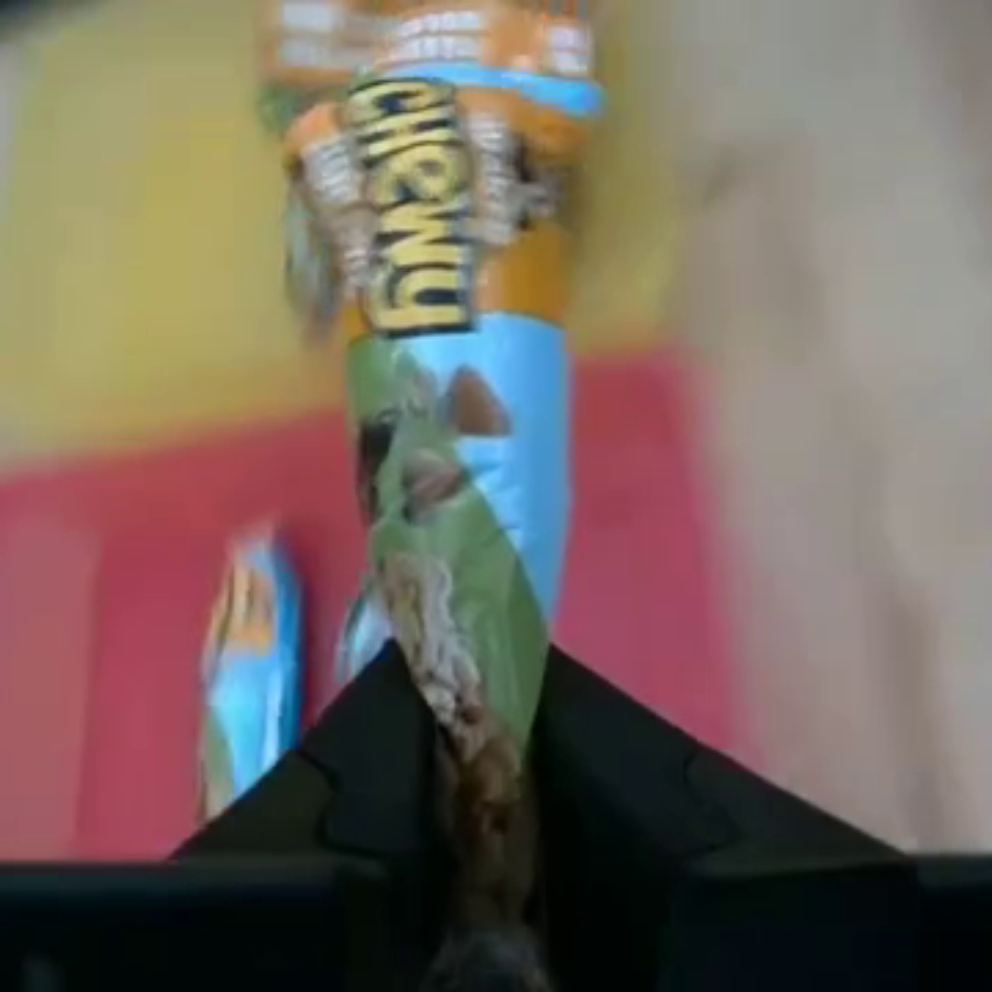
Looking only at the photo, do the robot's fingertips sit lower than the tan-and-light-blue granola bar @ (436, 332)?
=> Yes.
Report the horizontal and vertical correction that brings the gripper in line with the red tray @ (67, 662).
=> 5.2 in to the left and 4.9 in down should do it.
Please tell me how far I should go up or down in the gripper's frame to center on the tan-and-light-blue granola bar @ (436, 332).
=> 1.6 in up in the tool frame.
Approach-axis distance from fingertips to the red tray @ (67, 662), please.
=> 8.5 in in the pointing direction.
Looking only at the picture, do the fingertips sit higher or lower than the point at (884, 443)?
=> The fingertips are lower in the picture.
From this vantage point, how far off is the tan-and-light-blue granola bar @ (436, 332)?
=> 3.8 in, roughly.
